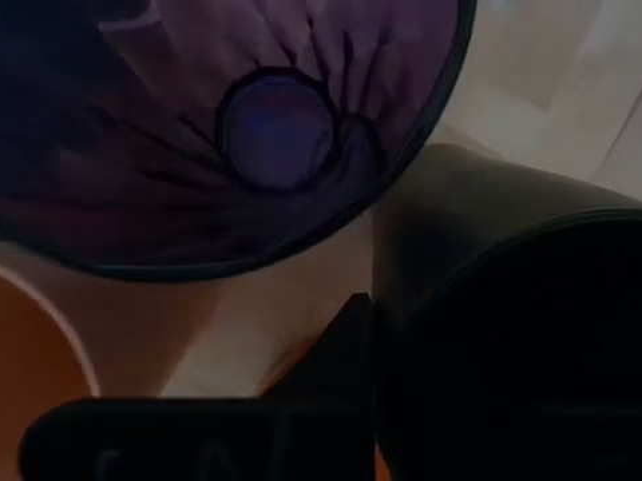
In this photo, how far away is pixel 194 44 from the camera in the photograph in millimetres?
205

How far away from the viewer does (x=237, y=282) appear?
0.213 m

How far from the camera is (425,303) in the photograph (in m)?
0.076

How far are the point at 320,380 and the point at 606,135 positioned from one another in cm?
26.5

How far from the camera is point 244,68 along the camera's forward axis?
208mm

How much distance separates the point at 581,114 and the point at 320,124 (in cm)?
16.0

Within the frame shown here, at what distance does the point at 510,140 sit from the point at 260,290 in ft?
0.548

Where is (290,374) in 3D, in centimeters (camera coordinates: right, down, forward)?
(-0.5, 2.1, 6.6)

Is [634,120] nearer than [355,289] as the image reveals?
No

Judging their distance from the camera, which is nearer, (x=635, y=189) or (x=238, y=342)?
(x=238, y=342)

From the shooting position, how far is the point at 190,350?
21.6 centimetres

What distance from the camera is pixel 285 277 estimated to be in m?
0.213

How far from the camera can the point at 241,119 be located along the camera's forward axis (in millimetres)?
209

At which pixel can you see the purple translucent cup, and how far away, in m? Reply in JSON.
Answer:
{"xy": [220, 122], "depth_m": 0.208}

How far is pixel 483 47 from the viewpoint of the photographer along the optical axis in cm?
24.4

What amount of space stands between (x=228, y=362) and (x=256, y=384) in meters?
0.018

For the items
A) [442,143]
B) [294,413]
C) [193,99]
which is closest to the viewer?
[294,413]

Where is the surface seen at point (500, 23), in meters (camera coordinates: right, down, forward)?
(0.103, -0.125, 0.243)
